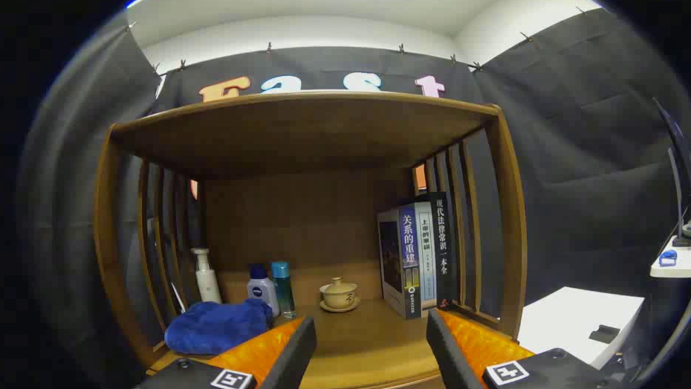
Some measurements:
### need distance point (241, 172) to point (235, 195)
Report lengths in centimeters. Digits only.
8.2

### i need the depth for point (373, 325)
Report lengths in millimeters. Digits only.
398

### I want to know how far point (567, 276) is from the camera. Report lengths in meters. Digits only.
0.719

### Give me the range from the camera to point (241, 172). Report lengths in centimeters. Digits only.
53.4

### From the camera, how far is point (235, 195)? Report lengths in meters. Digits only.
0.574

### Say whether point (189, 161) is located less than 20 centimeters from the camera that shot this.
no

